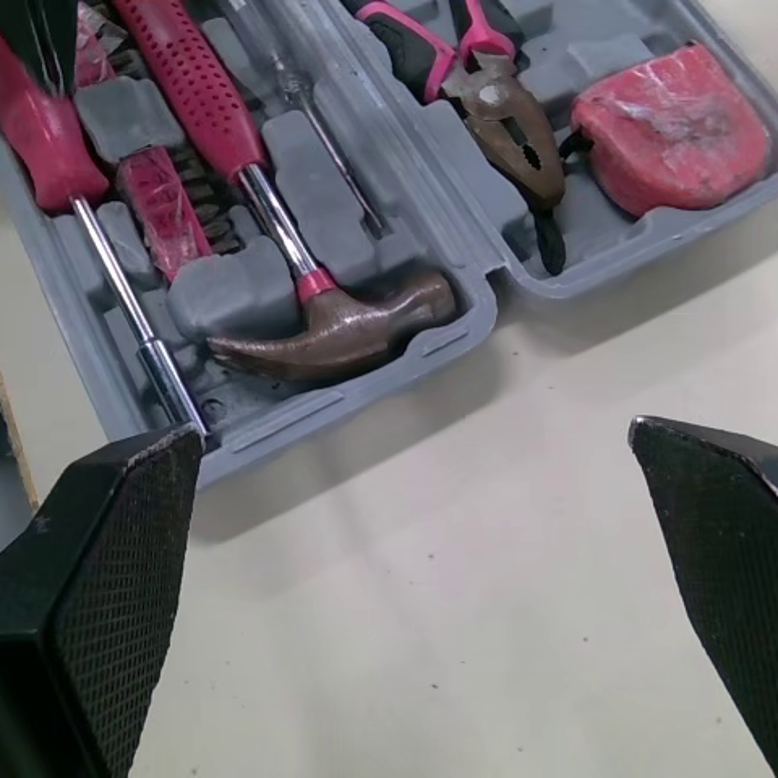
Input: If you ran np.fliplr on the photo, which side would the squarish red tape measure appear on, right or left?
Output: Left
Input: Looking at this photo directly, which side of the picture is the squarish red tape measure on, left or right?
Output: Right
